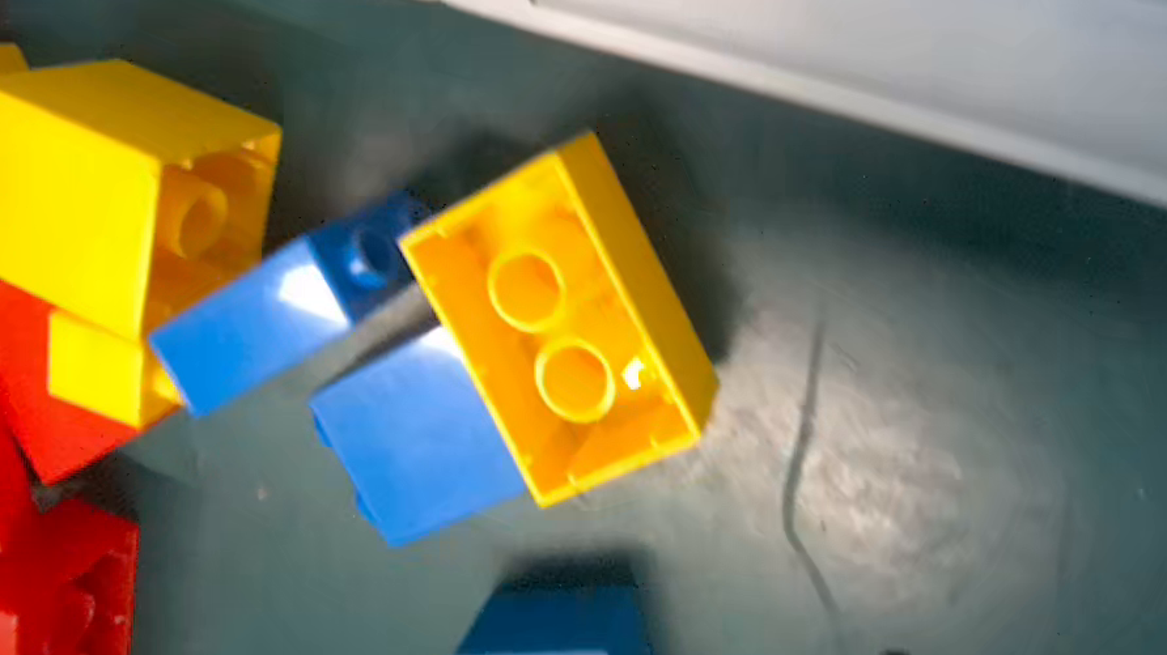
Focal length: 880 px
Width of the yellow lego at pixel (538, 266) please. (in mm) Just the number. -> 35
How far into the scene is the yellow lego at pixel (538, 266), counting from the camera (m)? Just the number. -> 0.144
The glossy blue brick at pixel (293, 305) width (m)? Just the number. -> 0.016
